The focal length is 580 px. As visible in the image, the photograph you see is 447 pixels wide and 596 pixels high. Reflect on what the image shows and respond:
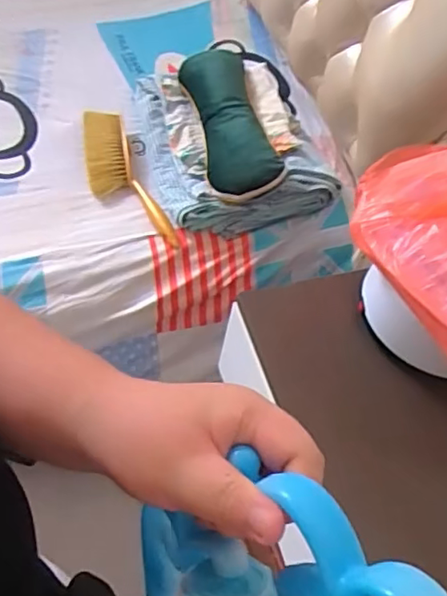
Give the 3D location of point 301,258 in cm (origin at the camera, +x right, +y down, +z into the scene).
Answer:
(14.6, -7.4, 111.0)

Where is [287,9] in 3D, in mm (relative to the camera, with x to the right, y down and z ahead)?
(161, -735, 1518)

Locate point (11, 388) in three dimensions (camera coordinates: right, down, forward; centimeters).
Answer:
(-10.5, 4.5, 28.3)

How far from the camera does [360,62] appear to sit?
1107 millimetres

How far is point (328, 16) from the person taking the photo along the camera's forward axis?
4.036 feet

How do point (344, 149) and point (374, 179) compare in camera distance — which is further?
point (344, 149)

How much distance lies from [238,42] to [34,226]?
73.8 centimetres

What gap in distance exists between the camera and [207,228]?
109.7 cm

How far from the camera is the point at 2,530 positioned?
44.4 centimetres

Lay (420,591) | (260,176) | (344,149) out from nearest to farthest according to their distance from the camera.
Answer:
(420,591)
(260,176)
(344,149)

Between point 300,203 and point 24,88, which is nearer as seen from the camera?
point 300,203

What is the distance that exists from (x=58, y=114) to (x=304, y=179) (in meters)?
0.575

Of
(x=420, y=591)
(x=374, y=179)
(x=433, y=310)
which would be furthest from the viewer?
(x=374, y=179)

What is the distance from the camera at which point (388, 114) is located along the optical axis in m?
1.068

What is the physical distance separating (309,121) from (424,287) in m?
0.785

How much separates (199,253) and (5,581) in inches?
28.74

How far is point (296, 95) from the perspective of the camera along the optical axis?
4.577 feet

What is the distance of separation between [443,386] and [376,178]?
26.8 cm

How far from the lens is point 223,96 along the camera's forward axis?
3.929 feet

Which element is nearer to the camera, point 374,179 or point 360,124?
point 374,179

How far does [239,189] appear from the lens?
1.067m

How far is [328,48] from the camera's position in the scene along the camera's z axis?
4.229 feet

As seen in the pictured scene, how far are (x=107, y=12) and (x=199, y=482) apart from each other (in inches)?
65.64
